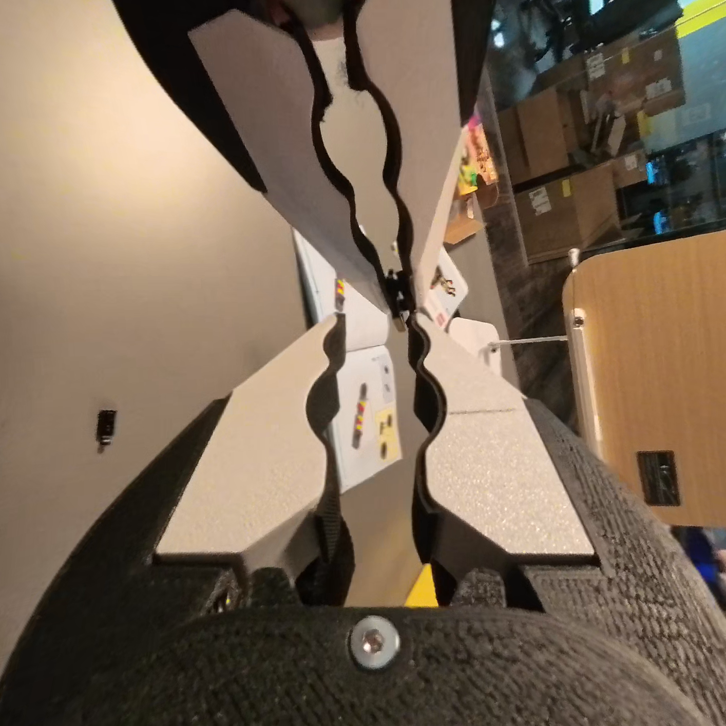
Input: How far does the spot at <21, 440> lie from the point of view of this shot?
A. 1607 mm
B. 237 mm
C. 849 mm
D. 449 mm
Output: B
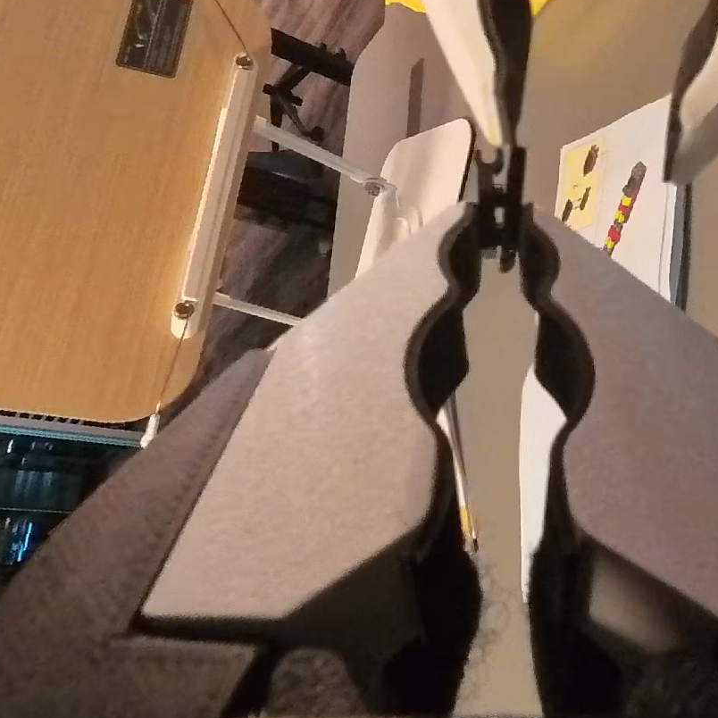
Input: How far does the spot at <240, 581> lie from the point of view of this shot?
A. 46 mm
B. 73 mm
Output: B
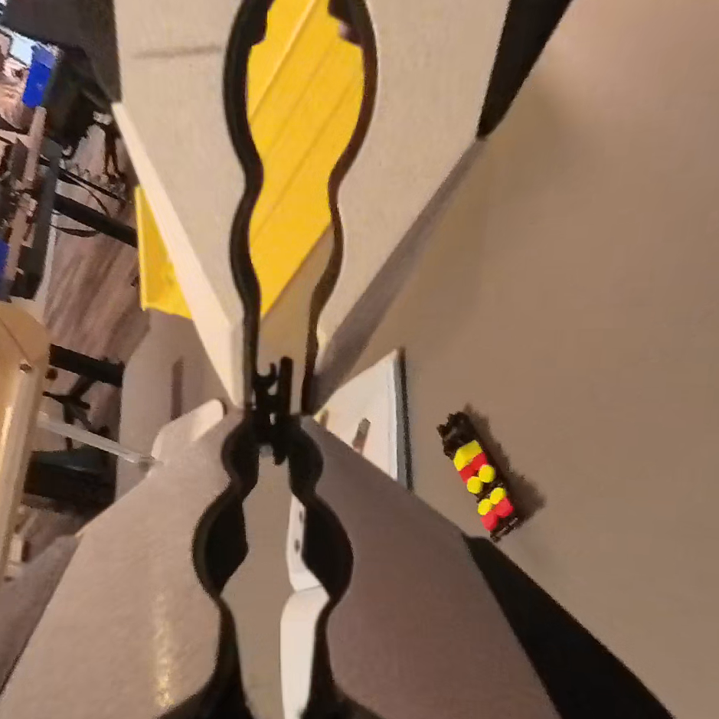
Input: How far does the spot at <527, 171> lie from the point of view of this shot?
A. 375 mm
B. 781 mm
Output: A
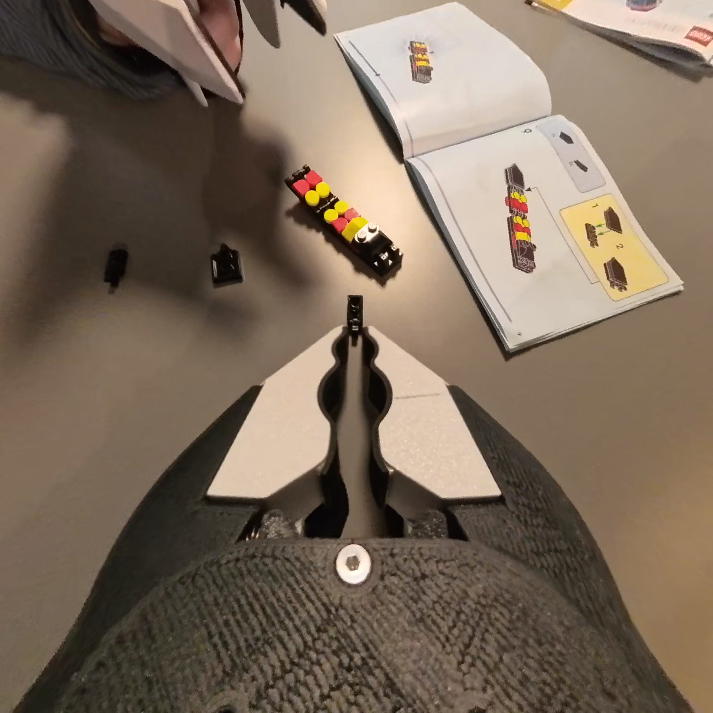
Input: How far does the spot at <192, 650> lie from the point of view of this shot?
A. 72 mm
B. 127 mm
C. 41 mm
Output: C
